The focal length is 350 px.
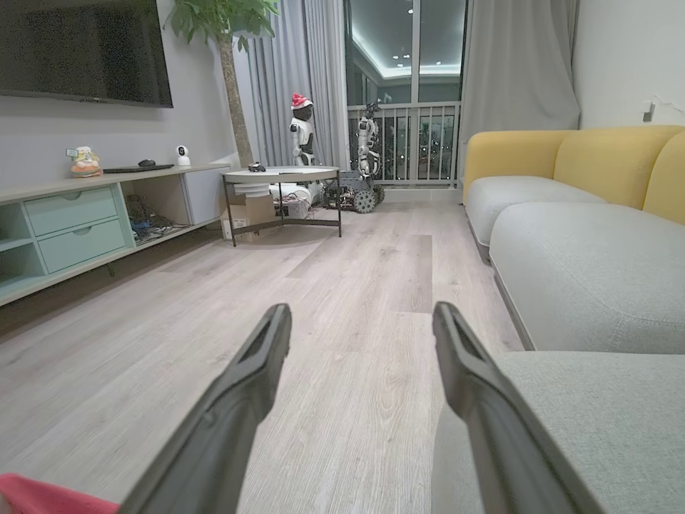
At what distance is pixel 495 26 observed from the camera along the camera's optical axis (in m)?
3.04

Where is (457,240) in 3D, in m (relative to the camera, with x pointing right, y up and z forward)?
(0.731, 0.099, 2.237)

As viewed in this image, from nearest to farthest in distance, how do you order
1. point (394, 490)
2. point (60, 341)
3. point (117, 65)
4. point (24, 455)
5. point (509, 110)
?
point (394, 490)
point (24, 455)
point (60, 341)
point (117, 65)
point (509, 110)

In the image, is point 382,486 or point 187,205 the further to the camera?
point 187,205

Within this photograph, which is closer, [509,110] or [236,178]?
[236,178]

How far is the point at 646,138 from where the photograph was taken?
1420 mm

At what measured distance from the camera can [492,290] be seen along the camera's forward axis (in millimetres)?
1507

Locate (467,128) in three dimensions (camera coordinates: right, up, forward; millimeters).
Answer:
(1191, 1212, 3321)

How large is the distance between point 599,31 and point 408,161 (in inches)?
74.89

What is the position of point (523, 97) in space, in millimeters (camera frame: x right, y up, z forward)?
(1600, 1408, 3058)

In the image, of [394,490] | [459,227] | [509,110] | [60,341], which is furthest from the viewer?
[509,110]

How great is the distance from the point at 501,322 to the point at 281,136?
9.877 ft

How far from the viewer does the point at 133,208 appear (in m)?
2.20

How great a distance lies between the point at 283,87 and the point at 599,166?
284.7 cm

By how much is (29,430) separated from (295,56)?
3.50 meters

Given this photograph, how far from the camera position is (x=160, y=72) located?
2265mm

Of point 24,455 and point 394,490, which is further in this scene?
point 24,455

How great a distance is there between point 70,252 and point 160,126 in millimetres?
1212

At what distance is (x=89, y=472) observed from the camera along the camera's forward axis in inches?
29.83

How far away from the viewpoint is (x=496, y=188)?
196.5cm

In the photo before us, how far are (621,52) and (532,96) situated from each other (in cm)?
86.6

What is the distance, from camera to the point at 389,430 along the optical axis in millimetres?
816

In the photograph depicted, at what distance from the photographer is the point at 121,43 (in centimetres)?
198.6
